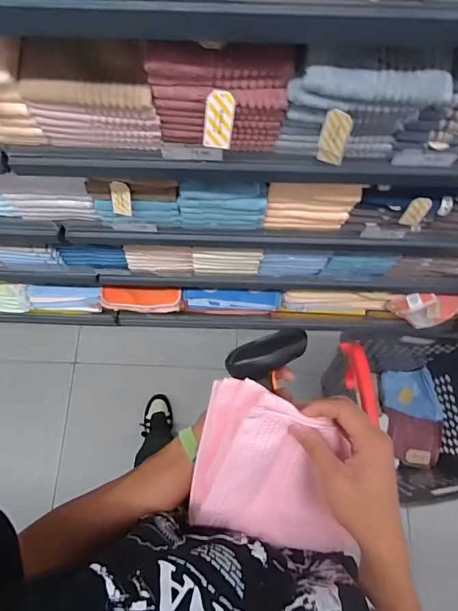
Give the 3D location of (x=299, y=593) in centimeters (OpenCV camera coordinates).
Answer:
(6.0, 24.6, 35.7)

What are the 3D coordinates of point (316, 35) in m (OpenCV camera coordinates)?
(0.112, -0.345, 0.535)

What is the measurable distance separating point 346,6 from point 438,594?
207.4 centimetres

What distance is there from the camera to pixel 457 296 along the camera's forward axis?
4.286 ft

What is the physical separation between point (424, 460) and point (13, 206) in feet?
4.42

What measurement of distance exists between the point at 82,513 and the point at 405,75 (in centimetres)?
64.1

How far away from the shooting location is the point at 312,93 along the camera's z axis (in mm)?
565

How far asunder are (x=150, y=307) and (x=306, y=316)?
0.53m

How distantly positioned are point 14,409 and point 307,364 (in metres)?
1.11

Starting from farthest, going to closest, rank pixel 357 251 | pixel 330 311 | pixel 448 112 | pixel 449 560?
pixel 449 560, pixel 330 311, pixel 357 251, pixel 448 112

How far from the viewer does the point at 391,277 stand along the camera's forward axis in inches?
46.52

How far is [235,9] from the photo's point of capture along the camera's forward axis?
47.6cm

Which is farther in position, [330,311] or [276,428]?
[330,311]

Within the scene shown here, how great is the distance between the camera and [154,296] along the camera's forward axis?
1350mm

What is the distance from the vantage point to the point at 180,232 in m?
0.98

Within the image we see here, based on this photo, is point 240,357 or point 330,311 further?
point 330,311

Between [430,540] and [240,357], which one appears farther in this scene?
[430,540]

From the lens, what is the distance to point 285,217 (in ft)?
3.05

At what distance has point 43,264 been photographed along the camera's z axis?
1.16 metres

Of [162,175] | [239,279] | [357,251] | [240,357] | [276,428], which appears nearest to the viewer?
[276,428]

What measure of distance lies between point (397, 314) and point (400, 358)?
146mm

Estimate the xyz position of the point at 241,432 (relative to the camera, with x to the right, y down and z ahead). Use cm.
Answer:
(1.2, 11.8, 38.7)

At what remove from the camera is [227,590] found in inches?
12.69
